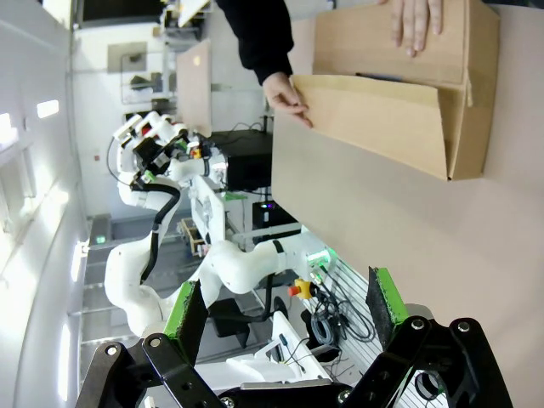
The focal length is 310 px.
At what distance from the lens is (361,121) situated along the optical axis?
1.519 ft

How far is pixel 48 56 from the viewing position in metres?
2.391

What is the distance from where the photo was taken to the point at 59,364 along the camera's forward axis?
2.072 metres

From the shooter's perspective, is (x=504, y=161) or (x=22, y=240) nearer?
(x=504, y=161)

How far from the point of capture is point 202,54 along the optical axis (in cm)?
156.3

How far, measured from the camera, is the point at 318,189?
807 millimetres

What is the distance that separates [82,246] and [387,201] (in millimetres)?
4141

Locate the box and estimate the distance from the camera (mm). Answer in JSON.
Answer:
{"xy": [382, 110], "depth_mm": 413}

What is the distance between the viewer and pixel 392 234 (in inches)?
23.24

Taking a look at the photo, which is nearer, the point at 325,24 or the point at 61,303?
the point at 325,24

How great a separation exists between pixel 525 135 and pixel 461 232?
192mm

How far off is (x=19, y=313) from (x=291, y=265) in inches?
84.40

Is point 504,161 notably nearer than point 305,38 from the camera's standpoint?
Yes

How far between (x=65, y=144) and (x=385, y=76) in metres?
4.098

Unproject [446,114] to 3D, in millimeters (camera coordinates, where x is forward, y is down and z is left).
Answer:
(339, -122, -217)

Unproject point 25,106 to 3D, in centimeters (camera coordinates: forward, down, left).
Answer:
(201.8, -93.3, 225.6)

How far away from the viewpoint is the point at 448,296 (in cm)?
47.2

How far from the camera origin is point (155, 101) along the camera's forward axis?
159.46 inches
